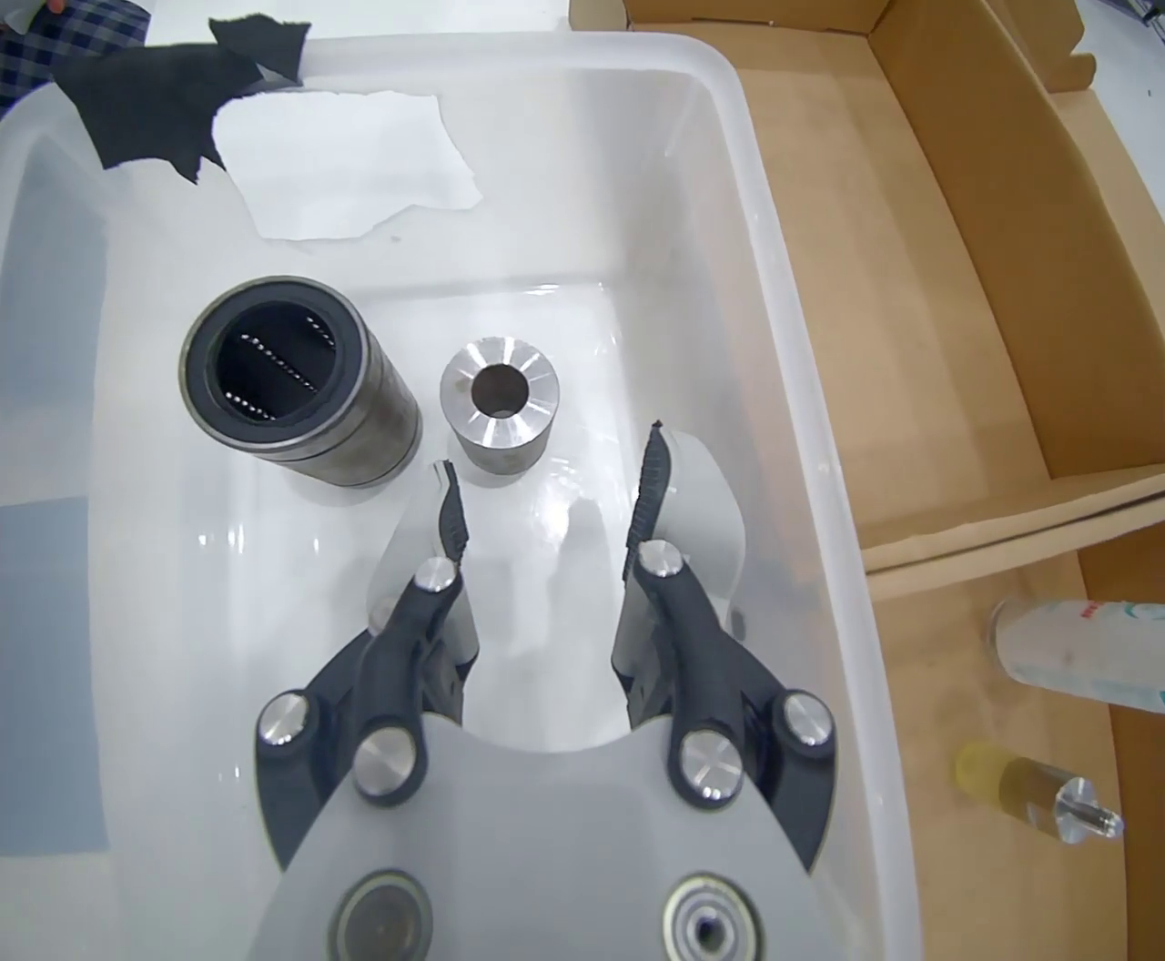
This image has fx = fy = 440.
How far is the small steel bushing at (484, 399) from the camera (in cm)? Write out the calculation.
Physical span: about 3.8 cm
Endpoints: (440, 387), (553, 419)
Span in pixels = sqrt((553 - 440)^2 + (419 - 387)^2) = 117 px
Depth = focal length * physical span / span in pixels = 440 * 3.8 / 117 = 14.3 cm
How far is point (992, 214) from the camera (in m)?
0.212
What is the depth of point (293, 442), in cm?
11.5
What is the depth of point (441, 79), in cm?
11.2
